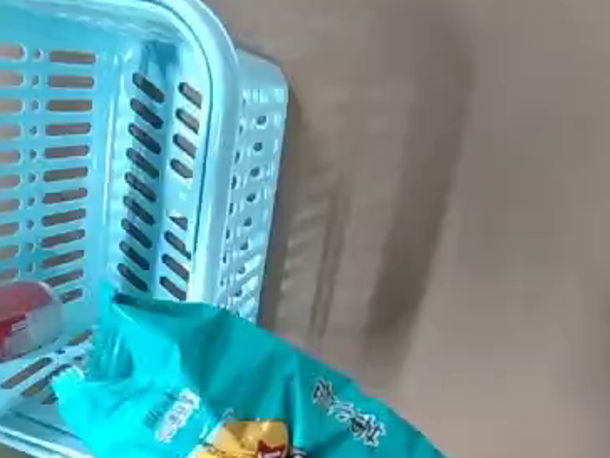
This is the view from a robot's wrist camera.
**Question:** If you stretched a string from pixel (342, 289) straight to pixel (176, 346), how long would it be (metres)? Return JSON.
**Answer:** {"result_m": 0.391}

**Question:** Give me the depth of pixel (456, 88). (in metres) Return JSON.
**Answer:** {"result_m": 0.485}

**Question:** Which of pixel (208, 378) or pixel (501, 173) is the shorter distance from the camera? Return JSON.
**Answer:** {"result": "pixel (208, 378)"}

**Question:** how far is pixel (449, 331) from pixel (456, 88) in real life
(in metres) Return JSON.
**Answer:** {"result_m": 0.192}

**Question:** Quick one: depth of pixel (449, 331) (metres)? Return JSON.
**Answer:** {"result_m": 0.521}

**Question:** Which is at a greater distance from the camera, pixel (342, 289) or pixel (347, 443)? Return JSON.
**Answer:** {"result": "pixel (342, 289)"}

